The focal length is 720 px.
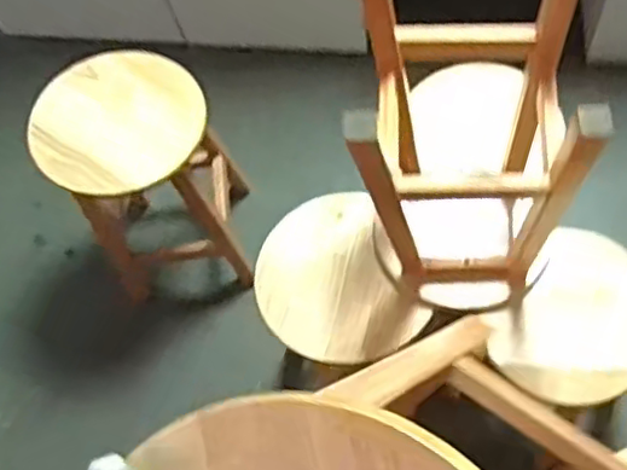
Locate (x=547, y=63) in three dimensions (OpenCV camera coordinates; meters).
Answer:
(0.290, -0.213, 0.875)

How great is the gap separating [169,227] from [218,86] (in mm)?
623

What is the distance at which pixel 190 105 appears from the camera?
1276 millimetres

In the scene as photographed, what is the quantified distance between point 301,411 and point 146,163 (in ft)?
3.249

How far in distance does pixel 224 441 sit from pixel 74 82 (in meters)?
1.070

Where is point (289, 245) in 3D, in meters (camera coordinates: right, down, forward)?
(-0.031, 0.019, 1.125)

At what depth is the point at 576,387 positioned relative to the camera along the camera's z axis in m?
0.982

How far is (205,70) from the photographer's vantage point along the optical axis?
197.9cm

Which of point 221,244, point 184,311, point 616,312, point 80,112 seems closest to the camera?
point 616,312

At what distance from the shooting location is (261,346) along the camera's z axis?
1571 millimetres

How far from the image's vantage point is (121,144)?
1291mm

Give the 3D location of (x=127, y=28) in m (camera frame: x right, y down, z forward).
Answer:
(-0.418, -0.480, 1.879)

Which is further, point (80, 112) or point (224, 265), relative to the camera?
point (224, 265)

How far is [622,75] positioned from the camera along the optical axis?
178.9 cm

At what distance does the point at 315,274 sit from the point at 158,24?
3.337ft

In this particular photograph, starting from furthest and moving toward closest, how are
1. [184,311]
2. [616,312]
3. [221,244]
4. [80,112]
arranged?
1. [184,311]
2. [221,244]
3. [80,112]
4. [616,312]

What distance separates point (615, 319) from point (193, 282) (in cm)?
88.9

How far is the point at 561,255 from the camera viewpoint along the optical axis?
1049mm

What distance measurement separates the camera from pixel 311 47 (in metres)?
2.007

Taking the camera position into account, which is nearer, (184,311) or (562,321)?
(562,321)

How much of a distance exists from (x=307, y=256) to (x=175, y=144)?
32.8 centimetres

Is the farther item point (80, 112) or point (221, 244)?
point (221, 244)

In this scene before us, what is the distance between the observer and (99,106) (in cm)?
131.4
